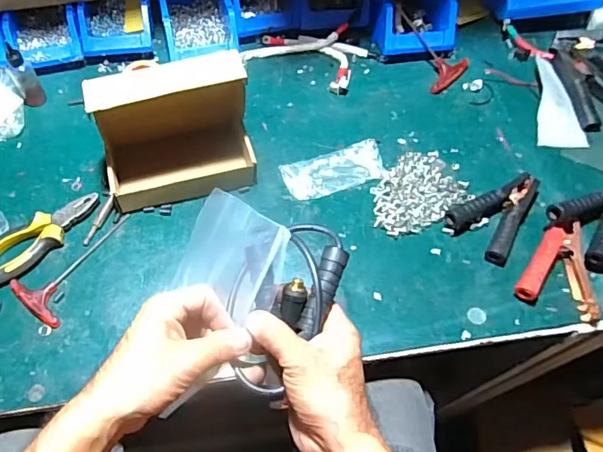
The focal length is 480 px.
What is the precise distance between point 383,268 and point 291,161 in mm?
206

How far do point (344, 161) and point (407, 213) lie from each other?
11.2 centimetres

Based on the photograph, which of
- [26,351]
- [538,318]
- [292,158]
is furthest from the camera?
[292,158]

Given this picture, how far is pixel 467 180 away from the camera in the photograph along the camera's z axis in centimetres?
72.4

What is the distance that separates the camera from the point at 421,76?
0.829 meters

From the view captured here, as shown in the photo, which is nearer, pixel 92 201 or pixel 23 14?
pixel 92 201

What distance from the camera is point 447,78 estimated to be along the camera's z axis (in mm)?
813

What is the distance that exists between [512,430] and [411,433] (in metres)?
0.568

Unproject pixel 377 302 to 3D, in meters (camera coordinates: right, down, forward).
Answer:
(0.088, 0.094, 0.626)

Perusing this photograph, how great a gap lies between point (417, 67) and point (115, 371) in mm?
696

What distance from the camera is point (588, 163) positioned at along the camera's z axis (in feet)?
2.487

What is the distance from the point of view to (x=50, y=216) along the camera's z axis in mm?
620

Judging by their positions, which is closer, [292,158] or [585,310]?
[585,310]

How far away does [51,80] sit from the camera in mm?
754

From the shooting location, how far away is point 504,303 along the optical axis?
64.1cm

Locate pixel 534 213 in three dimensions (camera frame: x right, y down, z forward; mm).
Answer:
(301, -17, 715)

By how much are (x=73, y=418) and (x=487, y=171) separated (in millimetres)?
626

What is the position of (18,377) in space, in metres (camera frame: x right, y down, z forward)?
(-0.336, 0.181, 0.525)

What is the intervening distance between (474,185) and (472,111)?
0.468 feet

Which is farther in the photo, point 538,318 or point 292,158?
point 292,158

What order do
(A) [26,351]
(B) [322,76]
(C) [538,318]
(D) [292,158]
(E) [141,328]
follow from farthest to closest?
(B) [322,76]
(D) [292,158]
(C) [538,318]
(A) [26,351]
(E) [141,328]

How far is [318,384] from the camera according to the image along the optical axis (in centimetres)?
37.2

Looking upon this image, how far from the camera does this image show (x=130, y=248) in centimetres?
62.6
